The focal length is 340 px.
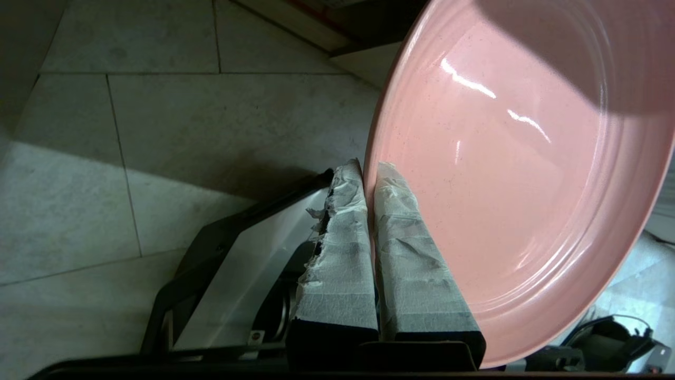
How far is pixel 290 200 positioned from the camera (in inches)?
20.32

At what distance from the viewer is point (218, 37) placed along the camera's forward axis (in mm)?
618

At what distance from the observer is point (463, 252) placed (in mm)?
182

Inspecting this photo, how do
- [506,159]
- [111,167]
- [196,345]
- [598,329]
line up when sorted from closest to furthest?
[506,159], [196,345], [111,167], [598,329]

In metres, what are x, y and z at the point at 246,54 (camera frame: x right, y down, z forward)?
(-0.175, -0.272, 0.648)

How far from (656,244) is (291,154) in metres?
2.120

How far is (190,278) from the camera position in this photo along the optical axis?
0.496m

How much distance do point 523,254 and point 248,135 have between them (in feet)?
1.924

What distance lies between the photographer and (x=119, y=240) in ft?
2.022

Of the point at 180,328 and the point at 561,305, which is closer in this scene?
the point at 561,305

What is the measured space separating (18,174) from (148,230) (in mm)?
206

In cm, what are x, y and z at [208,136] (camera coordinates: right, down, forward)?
(-24.6, -11.4, 64.7)

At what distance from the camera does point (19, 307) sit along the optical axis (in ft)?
1.868

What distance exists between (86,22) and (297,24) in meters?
0.333

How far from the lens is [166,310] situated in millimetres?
493

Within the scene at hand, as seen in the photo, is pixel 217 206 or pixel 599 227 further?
pixel 217 206

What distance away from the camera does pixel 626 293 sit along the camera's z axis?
5.760 ft

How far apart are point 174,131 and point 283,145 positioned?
211 mm

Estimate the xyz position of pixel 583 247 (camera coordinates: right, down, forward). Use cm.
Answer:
(14.5, 3.0, 19.9)

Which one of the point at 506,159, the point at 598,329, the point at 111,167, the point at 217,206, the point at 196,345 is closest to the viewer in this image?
the point at 506,159

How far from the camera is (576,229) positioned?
0.200m

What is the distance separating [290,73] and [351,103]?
157 mm

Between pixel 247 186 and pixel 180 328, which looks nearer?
pixel 180 328
